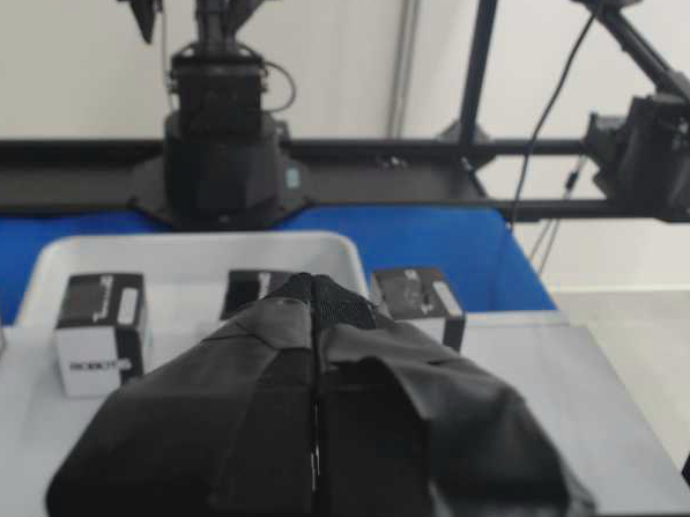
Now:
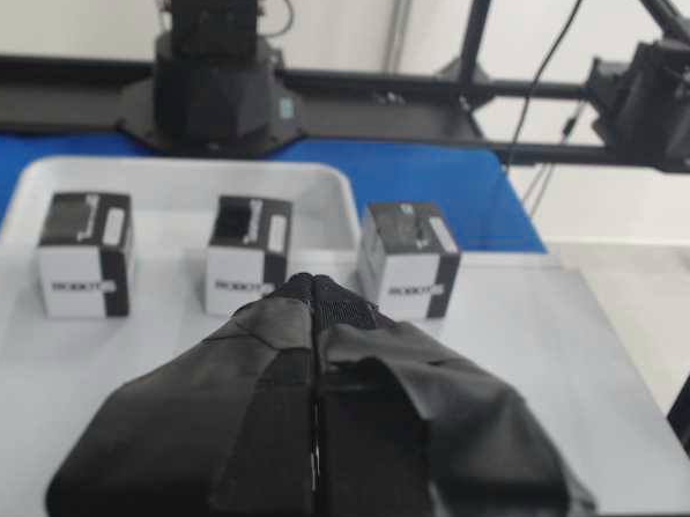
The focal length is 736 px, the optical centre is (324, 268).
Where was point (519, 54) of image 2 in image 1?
[520, 111]
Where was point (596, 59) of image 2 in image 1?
[593, 115]
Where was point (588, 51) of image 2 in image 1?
[585, 107]
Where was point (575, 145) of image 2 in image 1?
[577, 199]
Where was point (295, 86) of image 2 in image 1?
[300, 156]
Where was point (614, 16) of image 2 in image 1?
[611, 70]
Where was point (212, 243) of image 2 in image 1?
[222, 318]
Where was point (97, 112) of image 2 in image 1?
[111, 191]
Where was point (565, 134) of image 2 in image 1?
[567, 189]
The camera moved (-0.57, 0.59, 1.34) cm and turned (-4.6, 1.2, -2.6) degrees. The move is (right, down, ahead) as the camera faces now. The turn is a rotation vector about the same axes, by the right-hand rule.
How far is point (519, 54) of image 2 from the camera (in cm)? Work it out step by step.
Match in image 1: (520, 111)
Lens distortion: small
With the camera's turn undone = (520, 111) rotated by (4.6, -1.2, 2.6) degrees = (516, 58)
Parallax in y = 58 − 54 = 4 px, too small to triangulate
Depth by eye ≈ 178.1 cm
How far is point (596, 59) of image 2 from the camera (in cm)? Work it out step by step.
Match in image 1: (593, 115)
Lens distortion: small
With the camera's turn undone = (593, 115) rotated by (4.6, -1.2, 2.6) degrees = (589, 66)
Parallax in x = 589 − 596 = -7 px, too small to triangulate
Depth by eye ≈ 95.4 cm
